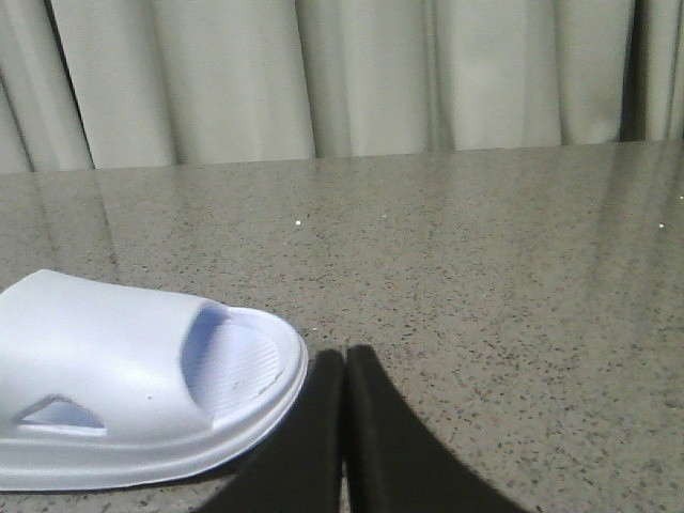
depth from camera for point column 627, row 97 64.9 cm
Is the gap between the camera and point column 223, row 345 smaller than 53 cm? yes
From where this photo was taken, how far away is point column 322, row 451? 7.5 cm
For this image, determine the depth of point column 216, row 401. 21.8 cm
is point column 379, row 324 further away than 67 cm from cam no
